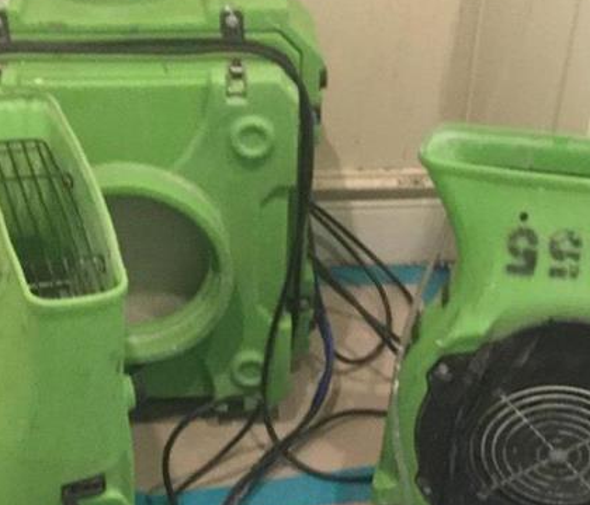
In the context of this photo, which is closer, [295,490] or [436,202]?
[295,490]

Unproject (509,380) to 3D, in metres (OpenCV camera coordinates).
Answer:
(0.21, 0.12, 1.10)

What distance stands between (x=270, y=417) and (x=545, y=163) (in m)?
0.53

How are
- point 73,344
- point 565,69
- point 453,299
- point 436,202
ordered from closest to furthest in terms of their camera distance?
point 73,344, point 453,299, point 565,69, point 436,202

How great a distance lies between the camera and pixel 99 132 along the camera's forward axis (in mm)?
1229

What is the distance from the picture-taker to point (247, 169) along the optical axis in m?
1.27

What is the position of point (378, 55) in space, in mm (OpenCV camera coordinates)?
(119, -282, 1632)

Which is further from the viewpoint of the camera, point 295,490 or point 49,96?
point 295,490

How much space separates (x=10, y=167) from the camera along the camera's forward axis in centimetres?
113

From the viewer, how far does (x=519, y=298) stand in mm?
1075

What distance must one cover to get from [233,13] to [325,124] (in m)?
0.46

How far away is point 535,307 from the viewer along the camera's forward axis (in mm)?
1075

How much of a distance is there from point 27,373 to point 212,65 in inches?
17.6

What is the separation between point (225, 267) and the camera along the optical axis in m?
1.30

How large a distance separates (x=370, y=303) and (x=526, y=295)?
2.04 feet

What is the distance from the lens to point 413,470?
117 cm

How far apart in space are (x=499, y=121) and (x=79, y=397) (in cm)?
82

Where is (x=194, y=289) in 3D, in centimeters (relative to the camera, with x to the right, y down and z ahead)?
(-12, 5, 137)

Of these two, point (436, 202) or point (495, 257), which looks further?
point (436, 202)

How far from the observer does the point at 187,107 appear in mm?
1225

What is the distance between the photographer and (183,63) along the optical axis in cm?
123

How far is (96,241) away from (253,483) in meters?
0.49

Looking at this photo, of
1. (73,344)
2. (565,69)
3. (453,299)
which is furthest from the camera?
(565,69)
